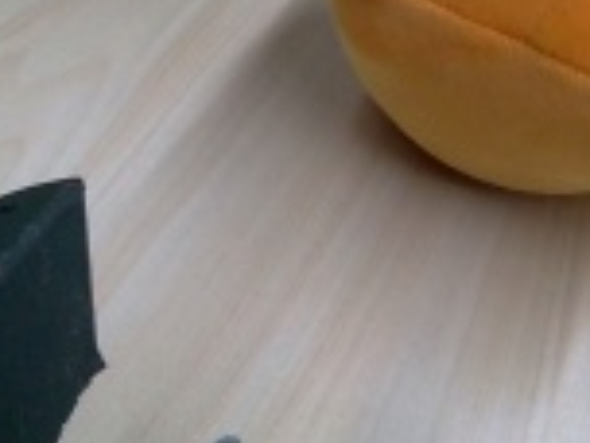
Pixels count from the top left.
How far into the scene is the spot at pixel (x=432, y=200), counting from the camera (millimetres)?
Somewhere near 245 millimetres.
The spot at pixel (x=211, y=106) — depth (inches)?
Maybe 10.0 inches.
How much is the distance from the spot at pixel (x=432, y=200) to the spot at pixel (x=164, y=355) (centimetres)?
They're about 9.2 centimetres apart.
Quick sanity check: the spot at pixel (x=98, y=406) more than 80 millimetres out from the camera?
Yes
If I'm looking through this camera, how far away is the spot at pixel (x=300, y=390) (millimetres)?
It's about 200 millimetres away.
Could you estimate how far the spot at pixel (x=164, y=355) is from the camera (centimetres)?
Roughly 19.9 centimetres.
